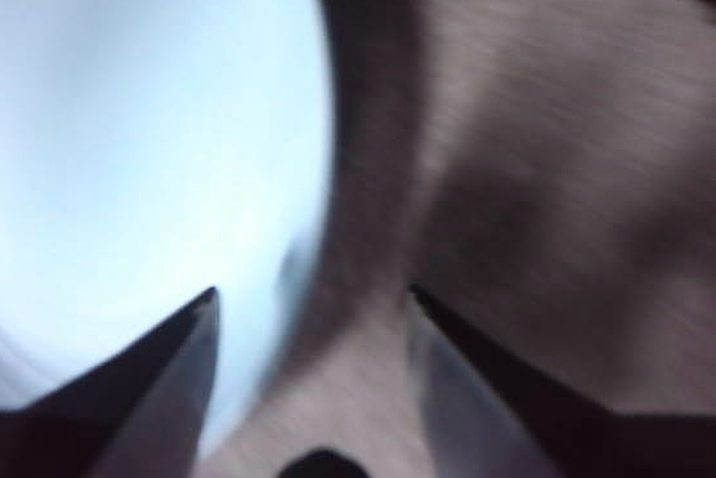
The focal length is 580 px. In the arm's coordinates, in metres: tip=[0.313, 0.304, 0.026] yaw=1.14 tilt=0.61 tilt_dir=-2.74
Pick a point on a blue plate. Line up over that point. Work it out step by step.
Blue plate: at (98, 115)
Where the gripper would land: (332, 295)
Offset right in the image ~ -0.072 m
Offset up in the image ~ 0.047 m
Image right, in the arm's axes = (cos(yaw), sin(yaw)) = (cos(1.14), sin(1.14)) = (0.418, 0.909)
Image up, in the arm's axes = (-sin(yaw), cos(yaw)) = (-0.909, 0.418)
Move = offset right * image right + offset up * image up = -0.072 * (0.418, 0.909) + 0.047 * (-0.909, 0.418) = (-0.073, -0.046) m
New position = tip + move = (0.313, 0.304) + (-0.073, -0.046) = (0.240, 0.258) m
Length of the move = sqrt((-0.073)**2 + (-0.046)**2) = 0.086 m
Lined up before moving (within 0.02 m)? 0.086 >= 0.02, so no
